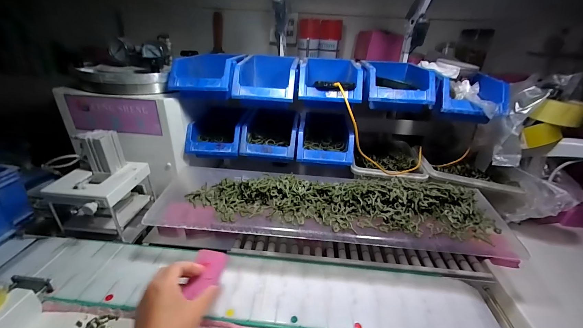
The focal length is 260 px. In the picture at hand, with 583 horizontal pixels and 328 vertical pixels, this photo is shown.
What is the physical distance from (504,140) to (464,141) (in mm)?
76

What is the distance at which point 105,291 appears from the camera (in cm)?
40.2

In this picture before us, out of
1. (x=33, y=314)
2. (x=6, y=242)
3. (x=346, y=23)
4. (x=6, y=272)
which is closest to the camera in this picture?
(x=33, y=314)

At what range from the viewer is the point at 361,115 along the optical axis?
2.325 ft

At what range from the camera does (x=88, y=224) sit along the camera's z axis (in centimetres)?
49.7

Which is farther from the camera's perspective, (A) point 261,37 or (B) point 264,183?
(A) point 261,37

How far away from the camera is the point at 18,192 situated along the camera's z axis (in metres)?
0.509

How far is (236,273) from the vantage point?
43.9 cm

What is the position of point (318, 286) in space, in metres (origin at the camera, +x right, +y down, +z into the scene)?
(0.044, 0.203, 0.425)

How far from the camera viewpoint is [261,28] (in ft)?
2.734

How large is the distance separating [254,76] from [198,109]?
0.525 feet

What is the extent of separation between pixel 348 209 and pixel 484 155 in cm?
34.8

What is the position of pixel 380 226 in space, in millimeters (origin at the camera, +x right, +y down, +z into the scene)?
(146, 103, 421)

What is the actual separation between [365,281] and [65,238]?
56.7 centimetres

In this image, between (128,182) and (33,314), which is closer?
(33,314)

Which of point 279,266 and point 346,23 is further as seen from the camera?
point 346,23

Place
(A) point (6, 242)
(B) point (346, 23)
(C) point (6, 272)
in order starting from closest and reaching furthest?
(C) point (6, 272) < (A) point (6, 242) < (B) point (346, 23)

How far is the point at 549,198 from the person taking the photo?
1.658ft

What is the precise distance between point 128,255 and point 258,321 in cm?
26.9

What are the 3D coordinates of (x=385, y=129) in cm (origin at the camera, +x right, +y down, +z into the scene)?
(25.2, -9.4, 69.0)

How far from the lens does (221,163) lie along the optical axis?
0.763 m

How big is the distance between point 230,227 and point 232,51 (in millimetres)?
650

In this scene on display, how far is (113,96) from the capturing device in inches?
20.29
